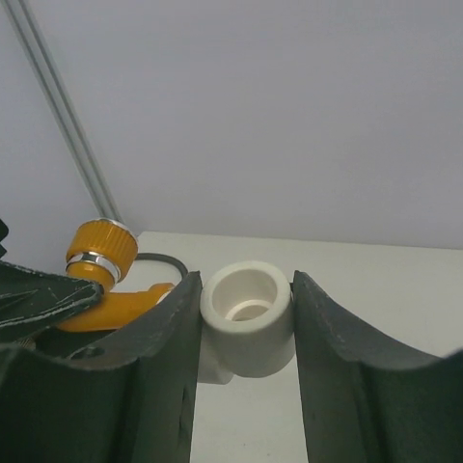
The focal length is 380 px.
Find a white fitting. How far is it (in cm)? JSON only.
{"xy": [246, 301], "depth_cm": 14.4}
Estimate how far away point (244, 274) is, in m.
0.140
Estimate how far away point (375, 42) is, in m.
0.486
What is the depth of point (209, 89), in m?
0.594
